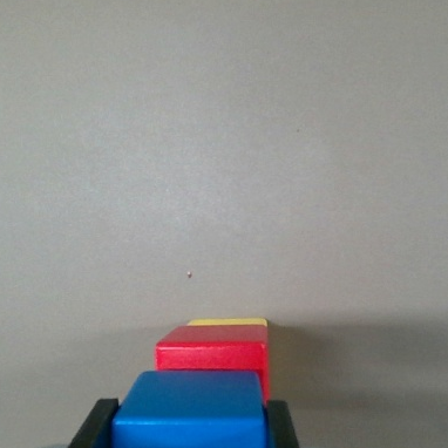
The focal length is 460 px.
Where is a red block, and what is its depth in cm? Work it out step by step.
Location: (191, 347)
Edge pixels: (156, 362), (267, 362)
Size in the image = 267 - 156 = 111 px
Real size ≈ 4.5 cm
Depth = focal length × real size / size in the image = 460 × 4.5 / 111 = 18.6 cm
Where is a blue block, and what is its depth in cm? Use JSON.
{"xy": [189, 428], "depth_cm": 13.7}
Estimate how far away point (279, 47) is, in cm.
28.3
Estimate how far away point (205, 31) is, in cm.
28.7
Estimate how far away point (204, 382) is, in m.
0.168
